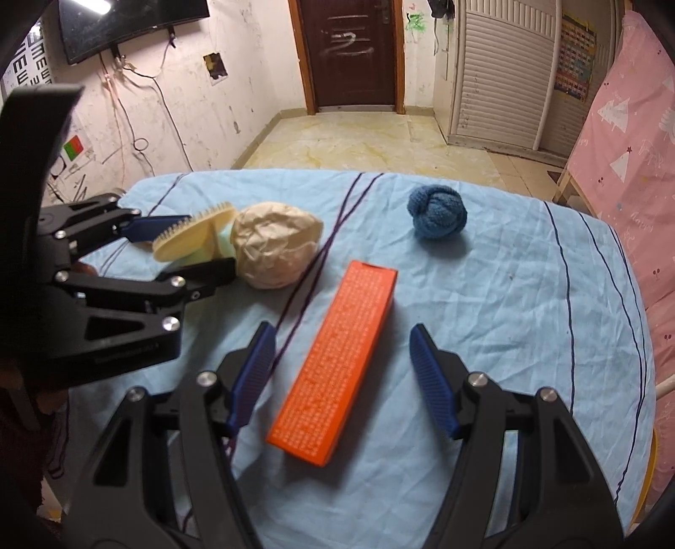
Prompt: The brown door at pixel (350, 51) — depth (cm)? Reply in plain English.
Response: The camera is separated from the brown door at pixel (350, 51) by 164.5 centimetres.

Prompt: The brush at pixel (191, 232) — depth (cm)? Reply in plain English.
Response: The camera is separated from the brush at pixel (191, 232) by 12.6 centimetres.

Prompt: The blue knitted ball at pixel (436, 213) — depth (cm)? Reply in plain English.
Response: The camera is separated from the blue knitted ball at pixel (436, 213) by 14.0 centimetres.

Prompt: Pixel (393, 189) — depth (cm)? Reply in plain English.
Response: The camera is separated from pixel (393, 189) by 18.7 centimetres.

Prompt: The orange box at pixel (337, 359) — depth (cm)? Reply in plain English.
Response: The camera is separated from the orange box at pixel (337, 359) by 9.7 centimetres.

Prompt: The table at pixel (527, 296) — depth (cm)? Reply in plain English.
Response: The camera is separated from the table at pixel (527, 296) by 12.5 centimetres.

